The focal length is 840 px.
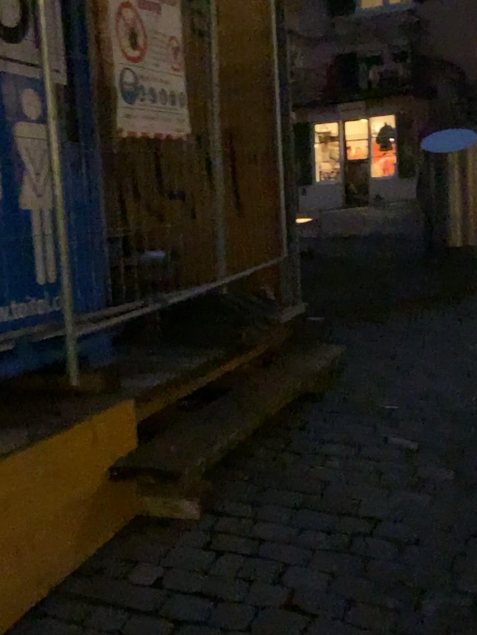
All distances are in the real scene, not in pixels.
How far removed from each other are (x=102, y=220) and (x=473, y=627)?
5.81 ft

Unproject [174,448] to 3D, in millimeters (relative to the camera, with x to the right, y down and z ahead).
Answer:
(-228, 463, 2987)

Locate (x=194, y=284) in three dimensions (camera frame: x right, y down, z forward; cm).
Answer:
(-20, -14, 373)

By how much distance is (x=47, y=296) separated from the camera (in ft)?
9.14

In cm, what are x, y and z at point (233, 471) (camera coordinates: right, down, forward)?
(-2, 58, 319)

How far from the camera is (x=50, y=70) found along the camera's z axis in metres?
2.77

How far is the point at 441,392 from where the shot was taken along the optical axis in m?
4.16

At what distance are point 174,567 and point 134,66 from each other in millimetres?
1807

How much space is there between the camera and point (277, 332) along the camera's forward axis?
14.4 ft

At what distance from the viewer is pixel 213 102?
3892mm

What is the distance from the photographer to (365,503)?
120 inches

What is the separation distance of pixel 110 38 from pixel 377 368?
231cm

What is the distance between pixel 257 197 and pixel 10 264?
2.14 metres

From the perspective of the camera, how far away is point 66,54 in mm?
2855

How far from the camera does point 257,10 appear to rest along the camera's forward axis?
4385 millimetres

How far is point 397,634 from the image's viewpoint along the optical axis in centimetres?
227
